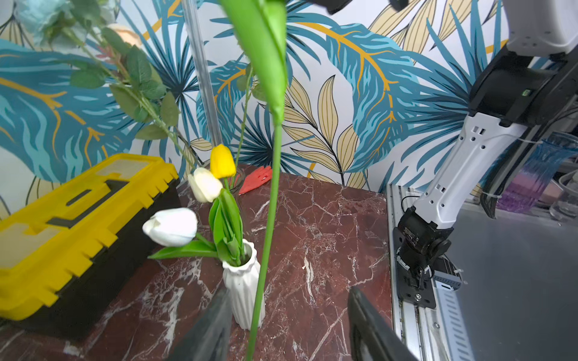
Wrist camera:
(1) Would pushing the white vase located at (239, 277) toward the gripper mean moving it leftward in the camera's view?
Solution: No
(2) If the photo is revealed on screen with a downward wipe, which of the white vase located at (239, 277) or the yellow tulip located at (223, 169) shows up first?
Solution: The yellow tulip
